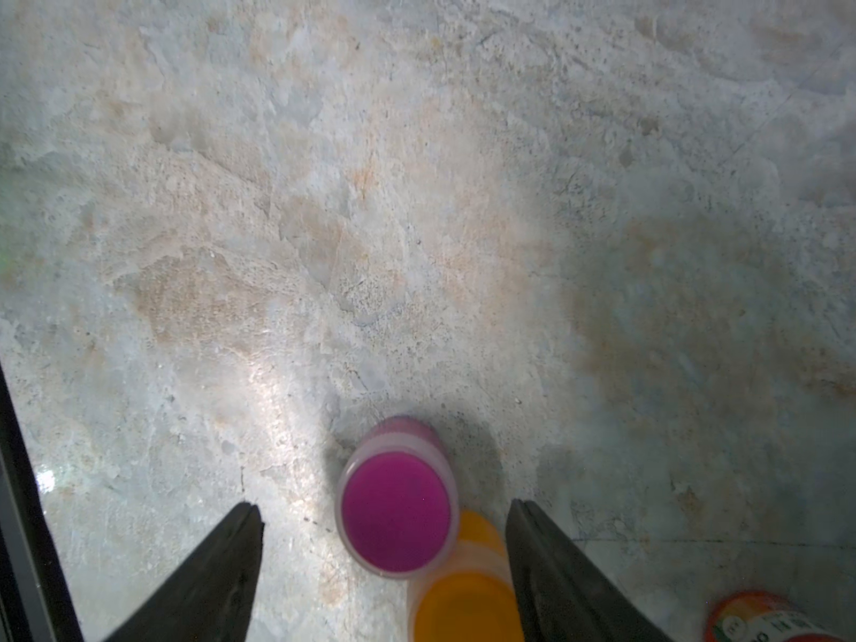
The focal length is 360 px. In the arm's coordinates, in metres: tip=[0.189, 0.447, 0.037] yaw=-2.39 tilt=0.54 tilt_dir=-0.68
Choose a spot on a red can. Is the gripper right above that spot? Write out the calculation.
Red can: pixel (766, 616)
Spot straight below the gripper: (380, 520)
Gap right in the picture ≈ 0.112 m
Gap up in the picture ≈ -0.031 m
Picture right, in the arm's axes = (cos(yaw), sin(yaw)) = (cos(-2.39), sin(-2.39)) = (-0.731, -0.683)
Picture up, in the arm's axes = (-sin(yaw), cos(yaw)) = (0.683, -0.731)
Move = gap right · picture right + gap up · picture up = 0.112 · (-0.731, -0.683) + (-0.031) · (0.683, -0.731) = (-0.103, -0.054) m
New position = tip + move = (0.189, 0.447) + (-0.103, -0.054) = (0.086, 0.393) m
Distance to move = √((-0.103)² + (-0.054)²) = 0.116 m
Lined up (within 0.02 m)? 0.116 ≥ 0.02, so no
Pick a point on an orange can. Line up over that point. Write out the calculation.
Orange can: pixel (464, 589)
Spot straight below the gripper: (380, 520)
Gap right in the picture ≈ 0.022 m
Gap up in the picture ≈ -0.016 m
Picture right, in the arm's axes = (cos(yaw), sin(yaw)) = (cos(-2.39), sin(-2.39)) = (-0.731, -0.683)
Picture up, in the arm's axes = (-sin(yaw), cos(yaw)) = (0.683, -0.731)
Move = gap right · picture right + gap up · picture up = 0.022 · (-0.731, -0.683) + (-0.016) · (0.683, -0.731) = (-0.027, -0.003) m
New position = tip + move = (0.189, 0.447) + (-0.027, -0.003) = (0.162, 0.444) m
Distance to move = √((-0.027)² + (-0.003)²) = 0.027 m
Already lined up (within 0.02 m)? 0.027 ≥ 0.02, so no
